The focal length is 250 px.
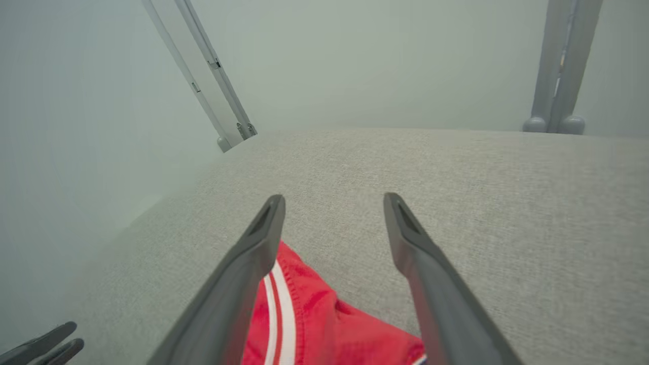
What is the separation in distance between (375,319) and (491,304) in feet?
0.25

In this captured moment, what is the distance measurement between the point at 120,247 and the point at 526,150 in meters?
0.54

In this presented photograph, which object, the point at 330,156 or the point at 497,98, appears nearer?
the point at 330,156

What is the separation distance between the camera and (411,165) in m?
0.30

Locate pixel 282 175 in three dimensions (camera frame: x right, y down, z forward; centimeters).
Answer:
(-6.1, -0.9, 36.1)

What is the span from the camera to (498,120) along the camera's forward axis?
56.0cm

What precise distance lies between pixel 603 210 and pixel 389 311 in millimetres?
187

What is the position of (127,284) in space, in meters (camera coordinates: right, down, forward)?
(-0.230, 0.120, 0.285)

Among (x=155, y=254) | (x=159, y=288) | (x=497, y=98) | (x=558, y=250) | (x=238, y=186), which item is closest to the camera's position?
(x=558, y=250)

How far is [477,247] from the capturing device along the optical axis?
0.19 metres

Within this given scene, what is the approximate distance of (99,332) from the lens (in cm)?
24.9

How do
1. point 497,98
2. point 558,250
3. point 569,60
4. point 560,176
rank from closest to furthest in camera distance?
point 558,250, point 560,176, point 569,60, point 497,98

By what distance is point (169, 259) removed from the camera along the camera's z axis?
0.29 m

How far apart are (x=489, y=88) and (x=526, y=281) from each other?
1.660 ft

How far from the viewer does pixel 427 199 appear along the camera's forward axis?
0.25 meters

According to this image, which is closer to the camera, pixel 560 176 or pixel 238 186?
pixel 560 176

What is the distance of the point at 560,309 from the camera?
0.475 feet

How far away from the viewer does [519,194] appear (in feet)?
0.73

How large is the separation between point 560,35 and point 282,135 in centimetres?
53.6

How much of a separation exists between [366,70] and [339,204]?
492mm

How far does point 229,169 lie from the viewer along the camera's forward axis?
0.44 metres

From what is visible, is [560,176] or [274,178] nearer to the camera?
[560,176]

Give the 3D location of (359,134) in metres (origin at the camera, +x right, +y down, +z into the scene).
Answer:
(0.057, -0.077, 0.408)
